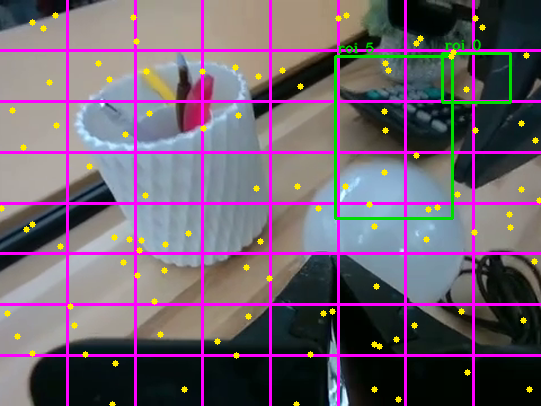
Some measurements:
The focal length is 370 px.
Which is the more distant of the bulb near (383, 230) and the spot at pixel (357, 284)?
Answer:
bulb near (383, 230)
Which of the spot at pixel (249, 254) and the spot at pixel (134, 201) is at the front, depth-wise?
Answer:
spot at pixel (134, 201)
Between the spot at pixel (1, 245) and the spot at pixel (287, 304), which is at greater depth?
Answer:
spot at pixel (1, 245)
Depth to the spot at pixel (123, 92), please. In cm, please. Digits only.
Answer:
28.3
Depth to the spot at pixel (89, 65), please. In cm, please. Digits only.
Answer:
65.0
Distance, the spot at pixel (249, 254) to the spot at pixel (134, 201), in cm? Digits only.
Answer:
10.0
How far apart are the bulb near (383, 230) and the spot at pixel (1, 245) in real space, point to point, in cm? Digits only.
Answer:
32.5
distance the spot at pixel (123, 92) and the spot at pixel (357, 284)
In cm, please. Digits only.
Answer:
26.3
